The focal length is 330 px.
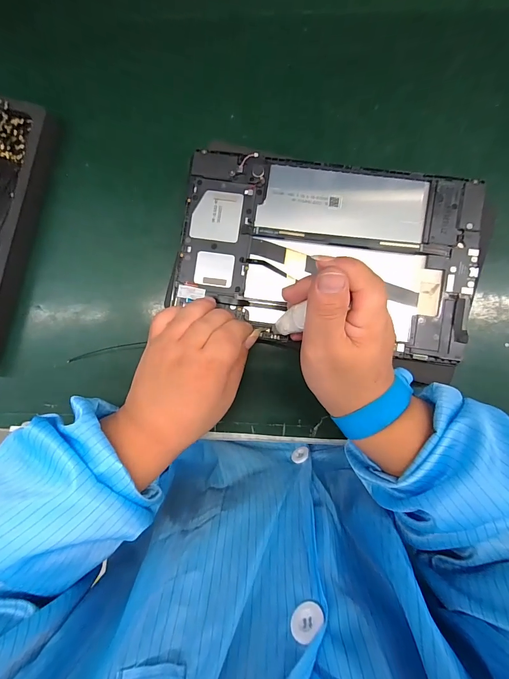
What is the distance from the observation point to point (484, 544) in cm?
19.3

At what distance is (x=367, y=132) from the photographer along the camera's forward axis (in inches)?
11.53

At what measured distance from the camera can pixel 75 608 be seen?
20.3 centimetres

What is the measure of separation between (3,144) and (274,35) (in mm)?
262

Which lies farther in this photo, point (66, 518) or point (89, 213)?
point (89, 213)

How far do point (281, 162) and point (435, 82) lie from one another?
160 mm

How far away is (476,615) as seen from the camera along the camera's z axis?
0.176 metres

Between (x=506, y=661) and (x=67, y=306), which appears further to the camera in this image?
(x=67, y=306)

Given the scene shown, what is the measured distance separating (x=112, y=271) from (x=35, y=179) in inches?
4.05

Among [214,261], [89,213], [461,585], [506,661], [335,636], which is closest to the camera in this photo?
[506,661]

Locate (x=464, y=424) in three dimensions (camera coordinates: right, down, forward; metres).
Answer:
(0.128, 0.052, 0.198)

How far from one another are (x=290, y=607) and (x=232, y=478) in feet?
0.437

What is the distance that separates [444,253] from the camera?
26.3 cm

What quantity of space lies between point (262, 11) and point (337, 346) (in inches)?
12.55

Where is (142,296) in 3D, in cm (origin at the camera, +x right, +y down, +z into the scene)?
(-10.5, -4.0, 30.3)

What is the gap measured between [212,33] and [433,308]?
31.2 cm

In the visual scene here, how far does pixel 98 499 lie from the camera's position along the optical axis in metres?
0.200

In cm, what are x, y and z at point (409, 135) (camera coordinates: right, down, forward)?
(14.0, -18.4, 29.5)

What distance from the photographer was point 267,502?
0.263m

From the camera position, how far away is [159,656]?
0.163 meters

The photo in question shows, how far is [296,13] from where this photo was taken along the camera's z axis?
293 millimetres

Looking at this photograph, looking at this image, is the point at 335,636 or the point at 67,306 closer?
the point at 335,636

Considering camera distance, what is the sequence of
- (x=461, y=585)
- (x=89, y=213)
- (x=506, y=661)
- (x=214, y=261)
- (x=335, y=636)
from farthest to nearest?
(x=89, y=213) > (x=214, y=261) > (x=461, y=585) > (x=335, y=636) > (x=506, y=661)
